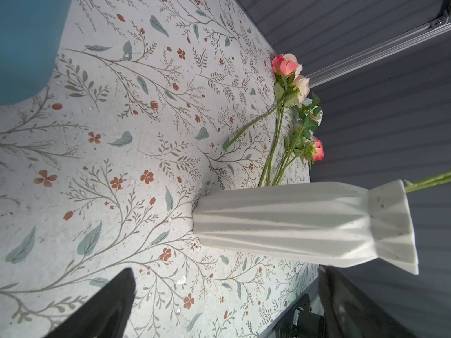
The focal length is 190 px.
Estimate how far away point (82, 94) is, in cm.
19.8
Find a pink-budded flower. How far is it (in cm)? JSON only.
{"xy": [285, 65], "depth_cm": 57.2}
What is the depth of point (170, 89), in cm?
28.6
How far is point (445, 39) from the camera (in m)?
0.587
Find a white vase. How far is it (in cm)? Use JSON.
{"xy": [328, 223], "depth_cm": 16.6}
